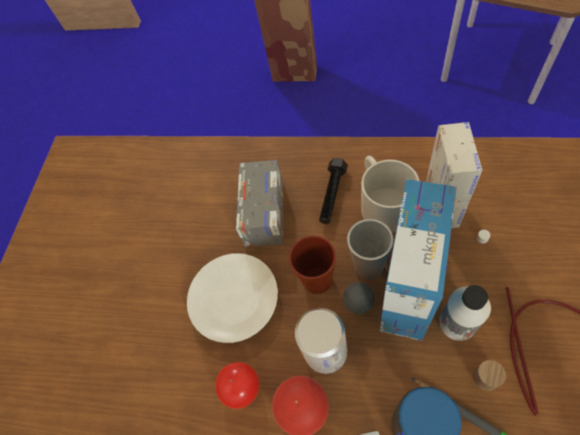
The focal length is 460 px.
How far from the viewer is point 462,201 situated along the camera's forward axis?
700 mm

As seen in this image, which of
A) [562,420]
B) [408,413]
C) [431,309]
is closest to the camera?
[408,413]

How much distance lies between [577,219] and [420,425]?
0.462m

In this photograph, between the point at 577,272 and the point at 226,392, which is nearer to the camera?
the point at 226,392

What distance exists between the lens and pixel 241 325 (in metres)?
0.737

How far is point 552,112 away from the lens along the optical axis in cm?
193.5

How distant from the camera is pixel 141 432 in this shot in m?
0.687

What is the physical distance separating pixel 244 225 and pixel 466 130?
14.46 inches

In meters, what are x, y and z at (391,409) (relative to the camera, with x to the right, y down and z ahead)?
(0.145, 0.275, 0.656)

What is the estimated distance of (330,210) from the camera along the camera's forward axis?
0.799m

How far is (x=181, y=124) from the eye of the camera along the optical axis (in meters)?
2.185

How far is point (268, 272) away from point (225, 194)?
194mm

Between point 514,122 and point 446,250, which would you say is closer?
point 446,250

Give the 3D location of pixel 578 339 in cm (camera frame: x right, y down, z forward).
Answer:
(42.0, 17.8, 66.7)

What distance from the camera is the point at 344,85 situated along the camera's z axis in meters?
2.162

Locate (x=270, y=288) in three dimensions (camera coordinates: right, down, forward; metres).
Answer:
(-0.033, 0.116, 0.753)

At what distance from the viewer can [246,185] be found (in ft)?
2.587

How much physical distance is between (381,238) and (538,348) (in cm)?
27.4

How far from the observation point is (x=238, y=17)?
2501mm

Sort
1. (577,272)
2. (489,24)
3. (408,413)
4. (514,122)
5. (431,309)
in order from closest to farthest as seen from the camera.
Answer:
(408,413) < (431,309) < (577,272) < (514,122) < (489,24)

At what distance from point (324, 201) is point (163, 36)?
6.861 ft

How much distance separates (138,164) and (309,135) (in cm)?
120.8

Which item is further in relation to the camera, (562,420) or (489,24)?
(489,24)
